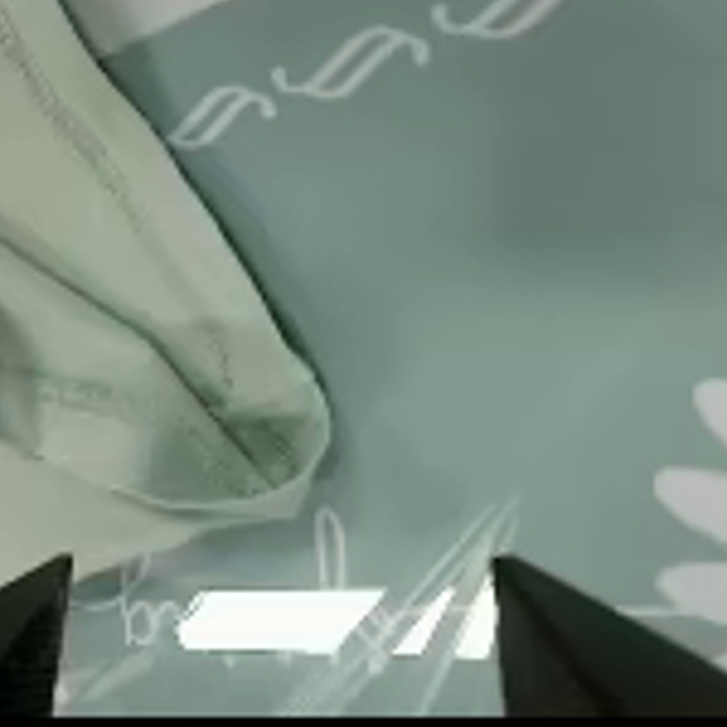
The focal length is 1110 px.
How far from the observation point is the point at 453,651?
24.7 centimetres

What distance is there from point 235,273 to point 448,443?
0.186ft

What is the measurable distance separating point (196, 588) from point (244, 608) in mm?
15

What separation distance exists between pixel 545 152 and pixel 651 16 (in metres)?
0.027

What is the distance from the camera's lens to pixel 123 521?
28.7 centimetres

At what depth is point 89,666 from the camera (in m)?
0.328

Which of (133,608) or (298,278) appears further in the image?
(133,608)

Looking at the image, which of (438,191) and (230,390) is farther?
(230,390)

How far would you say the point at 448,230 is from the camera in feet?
0.667

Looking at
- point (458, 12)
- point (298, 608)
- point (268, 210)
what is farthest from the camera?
point (298, 608)

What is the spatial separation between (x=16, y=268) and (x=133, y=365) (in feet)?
0.126

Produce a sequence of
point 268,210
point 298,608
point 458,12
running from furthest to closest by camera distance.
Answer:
point 298,608 > point 268,210 > point 458,12

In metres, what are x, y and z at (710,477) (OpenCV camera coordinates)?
(0.060, 0.020, 0.197)

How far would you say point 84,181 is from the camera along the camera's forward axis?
0.243 meters

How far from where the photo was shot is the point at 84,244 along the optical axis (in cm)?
25.1

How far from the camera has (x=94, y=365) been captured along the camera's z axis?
26.6cm

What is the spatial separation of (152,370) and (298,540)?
0.171ft

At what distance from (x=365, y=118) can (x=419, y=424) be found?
62 millimetres

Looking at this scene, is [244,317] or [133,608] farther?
[133,608]

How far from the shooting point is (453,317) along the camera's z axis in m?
0.210

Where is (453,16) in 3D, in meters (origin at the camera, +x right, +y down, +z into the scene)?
(0.015, -0.057, 0.186)

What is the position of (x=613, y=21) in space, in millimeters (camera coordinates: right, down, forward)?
(38, -52, 174)

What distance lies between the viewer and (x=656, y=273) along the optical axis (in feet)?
0.614
